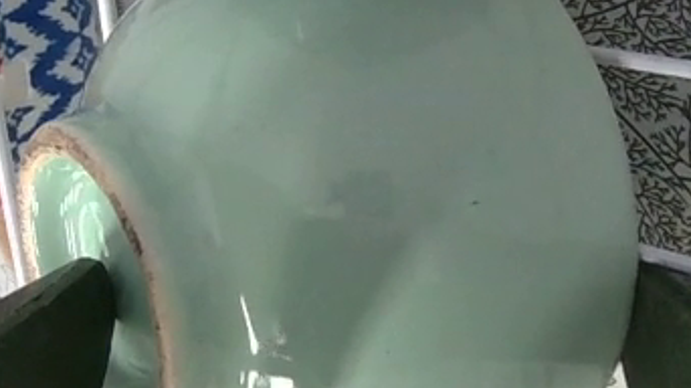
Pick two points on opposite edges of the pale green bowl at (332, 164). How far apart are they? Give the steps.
True size ≈ 7.9 cm
Edge pixels: (122, 313), (600, 87)
Size in pixels = √((600 − 122)² + (313 − 87)²) = 529 px
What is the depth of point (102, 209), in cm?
12.4
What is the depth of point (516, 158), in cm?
12.1
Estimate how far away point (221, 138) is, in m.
0.115
